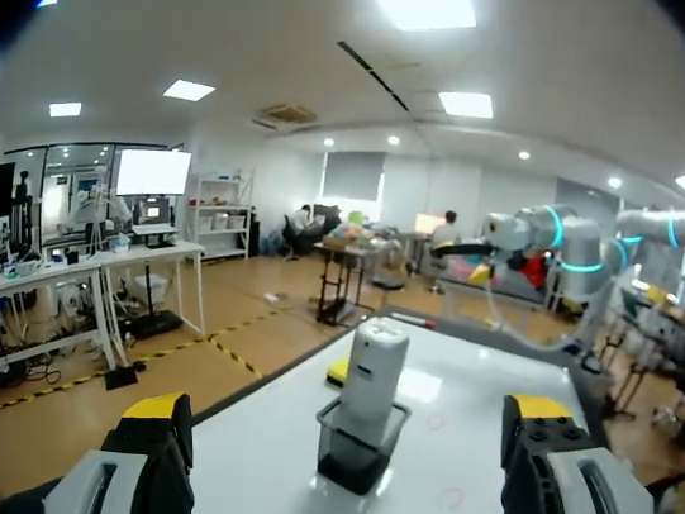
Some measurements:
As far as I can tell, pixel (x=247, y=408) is 1.1 ft from the camera.
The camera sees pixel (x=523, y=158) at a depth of 11.8 ft.
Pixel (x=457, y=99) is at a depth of 8.4 ft.
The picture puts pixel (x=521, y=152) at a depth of 11.1 ft.
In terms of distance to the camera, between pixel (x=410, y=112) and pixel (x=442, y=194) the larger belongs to pixel (x=442, y=194).
